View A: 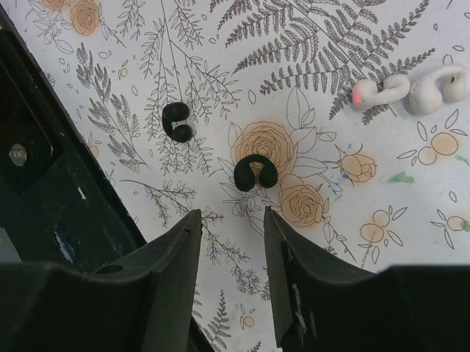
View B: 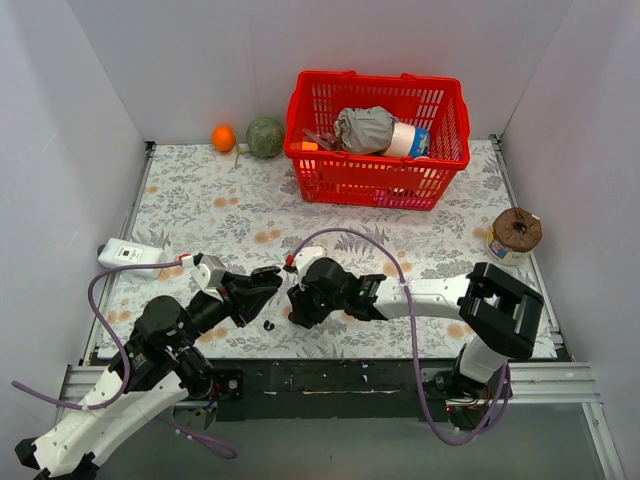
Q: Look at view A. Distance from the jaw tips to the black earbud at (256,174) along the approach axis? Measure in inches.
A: 1.6
